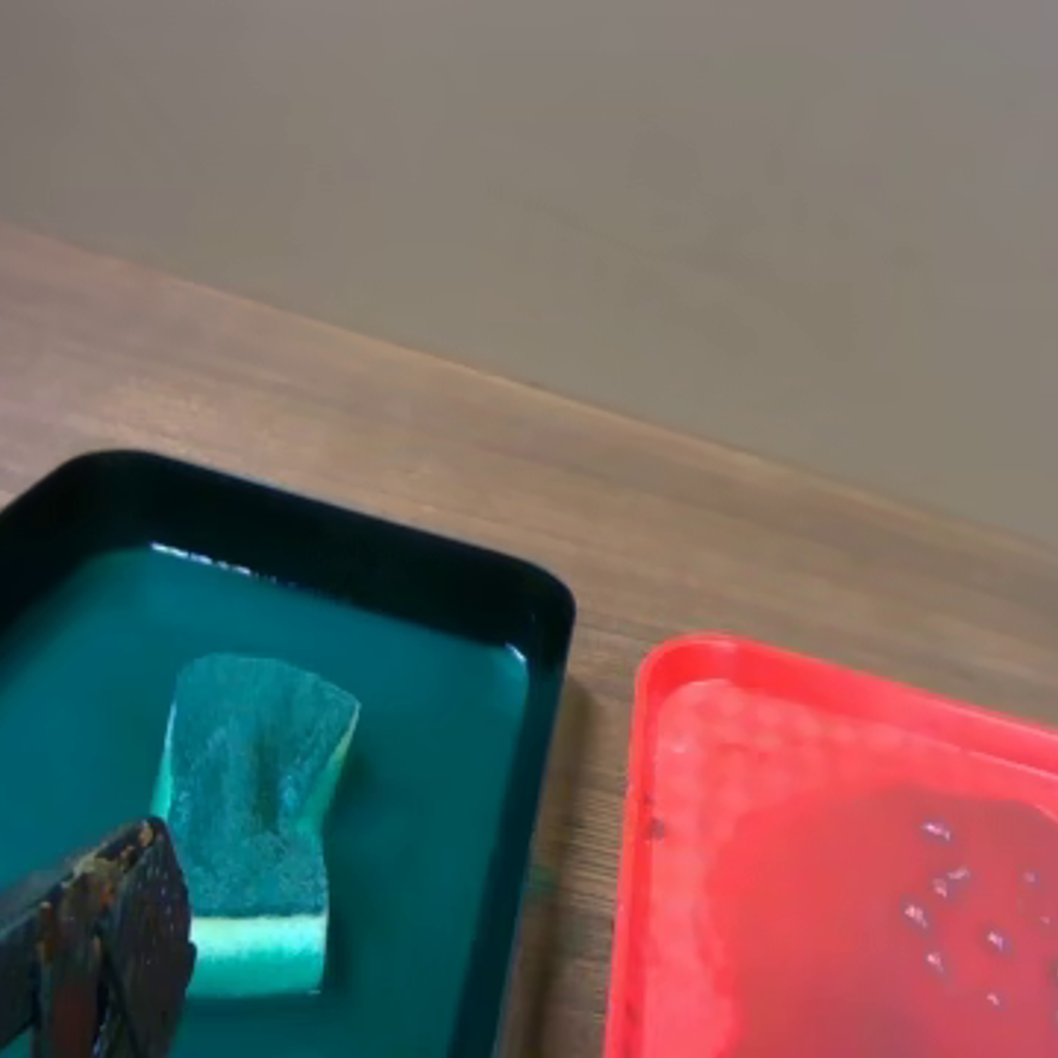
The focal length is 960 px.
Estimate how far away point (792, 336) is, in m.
0.594
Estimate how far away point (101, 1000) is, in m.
0.083
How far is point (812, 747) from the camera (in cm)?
39.3
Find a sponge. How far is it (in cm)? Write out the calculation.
Location: (260, 780)
Opposite edges: (222, 999), (271, 658)
Span in pixels = √((271 - 222)² + (999 - 658)²) = 345 px
True span ≈ 9.6 cm
Depth = focal length · true span / span in pixels = 960 · 9.6 / 345 = 26.7 cm
